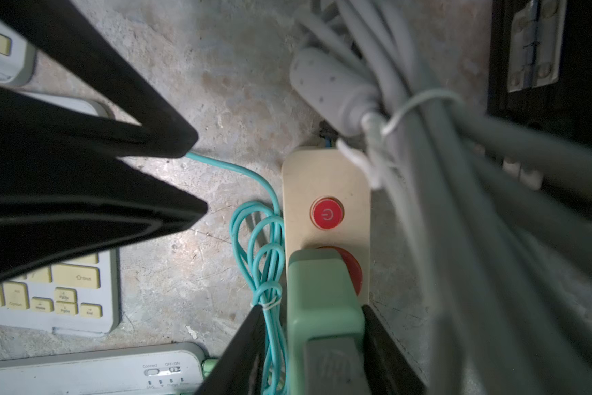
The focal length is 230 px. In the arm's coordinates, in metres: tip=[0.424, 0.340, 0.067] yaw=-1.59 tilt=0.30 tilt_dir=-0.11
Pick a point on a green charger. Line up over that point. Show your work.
Green charger: at (321, 290)
Spot straight below the gripper: (305, 319)
Error right in the image ~ 0.005 m
Error up in the image ~ 0.017 m
Image right, in the arm's axes = (cos(yaw), sin(yaw)) = (cos(-1.59), sin(-1.59)) = (-0.019, -1.000)
Image up, in the arm's axes = (-sin(yaw), cos(yaw)) = (1.000, -0.019)
Move = error right * image right + error up * image up = 0.005 * (-0.019, -1.000) + 0.017 * (1.000, -0.019) = (0.017, -0.005) m
New position = tip + move = (0.424, 0.340) + (0.017, -0.005) = (0.441, 0.335) m
Length of the move = sqrt(0.017**2 + (-0.005)**2) = 0.018 m
Lined up already (within 0.02 m)? 0.018 < 0.02, so yes
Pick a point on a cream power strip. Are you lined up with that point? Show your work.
Cream power strip: at (325, 177)
Spot straight below the gripper: (305, 319)
Error right in the image ~ 0.010 m
Error up in the image ~ 0.051 m
Image right, in the arm's axes = (cos(yaw), sin(yaw)) = (cos(-1.59), sin(-1.59)) = (-0.019, -1.000)
Image up, in the arm's axes = (-sin(yaw), cos(yaw)) = (1.000, -0.019)
Move = error right * image right + error up * image up = 0.010 * (-0.019, -1.000) + 0.051 * (1.000, -0.019) = (0.051, -0.011) m
New position = tip + move = (0.424, 0.340) + (0.051, -0.011) = (0.475, 0.329) m
Length of the move = sqrt(0.051**2 + (-0.011)**2) = 0.052 m
Lined up (within 0.02 m)? 0.052 >= 0.02, so no
